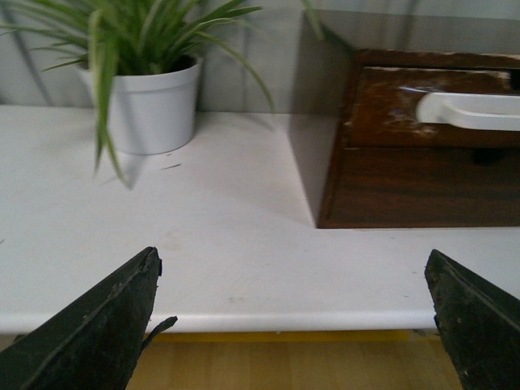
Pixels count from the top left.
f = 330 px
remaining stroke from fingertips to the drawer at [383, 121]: 24 cm
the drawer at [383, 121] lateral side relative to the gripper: right
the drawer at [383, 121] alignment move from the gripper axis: 11 cm to the right, 3 cm down
